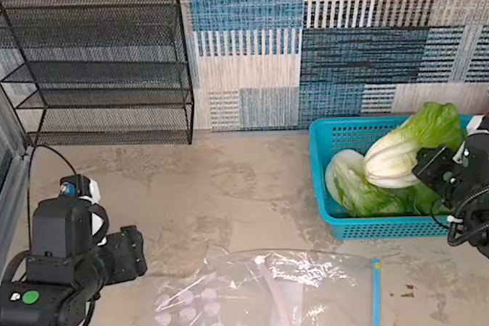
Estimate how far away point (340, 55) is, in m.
1.123
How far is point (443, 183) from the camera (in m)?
0.820
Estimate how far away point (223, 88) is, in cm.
118.0
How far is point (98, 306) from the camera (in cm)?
68.2
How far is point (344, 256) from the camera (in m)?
1.017
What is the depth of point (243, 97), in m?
1.196
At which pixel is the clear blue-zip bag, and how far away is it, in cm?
(327, 308), 95.5 cm
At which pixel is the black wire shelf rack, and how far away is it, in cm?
(88, 61), 111.3 cm
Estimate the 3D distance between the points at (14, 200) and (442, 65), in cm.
94.1
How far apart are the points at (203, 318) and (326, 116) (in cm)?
56.3
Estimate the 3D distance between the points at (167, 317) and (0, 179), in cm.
59.1
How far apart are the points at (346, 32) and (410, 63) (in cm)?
16.5
